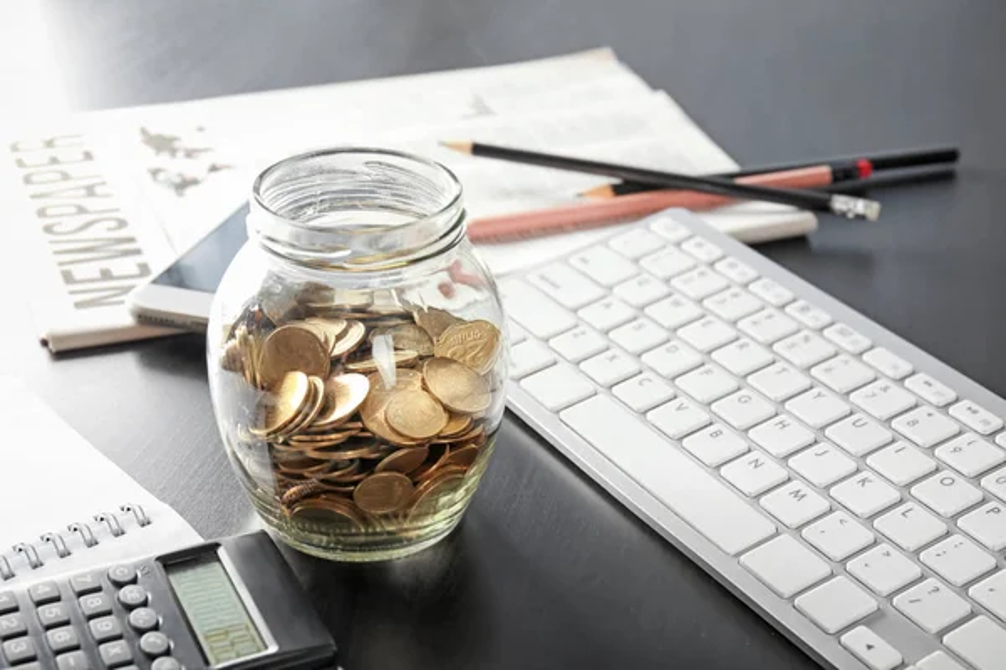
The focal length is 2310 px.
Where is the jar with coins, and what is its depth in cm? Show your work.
Location: (357, 354)
Edges: (351, 149), (364, 558)
Size in the image = √((364 - 351)² + (558 - 149)²) = 409 px
Physical size ≈ 11.3 cm
Depth = focal length × physical size / size in the image = 2310 × 11.3 / 409 = 63.8 cm
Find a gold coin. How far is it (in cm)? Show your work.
Location: (292, 354)
Edges: (259, 360), (326, 349)
Size in the image = √((326 - 259)² + (360 - 349)²) = 68 px
Physical size ≈ 1.9 cm
Depth = focal length × physical size / size in the image = 2310 × 1.9 / 68 = 64.5 cm
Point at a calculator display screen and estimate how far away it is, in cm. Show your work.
Location: (215, 610)
Edges: (183, 561), (243, 657)
Size in the image = √((243 - 183)² + (657 - 561)²) = 113 px
Physical size ≈ 3.0 cm
Depth = focal length × physical size / size in the image = 2310 × 3.0 / 113 = 61.3 cm
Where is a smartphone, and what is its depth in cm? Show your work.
Location: (190, 280)
Edges: (150, 324), (247, 205)
Size in the image = √((247 - 150)² + (324 - 205)²) = 154 px
Physical size ≈ 5.1 cm
Depth = focal length × physical size / size in the image = 2310 × 5.1 / 154 = 76.5 cm
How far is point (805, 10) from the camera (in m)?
1.085
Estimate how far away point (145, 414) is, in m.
0.724
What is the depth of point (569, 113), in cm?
95.6
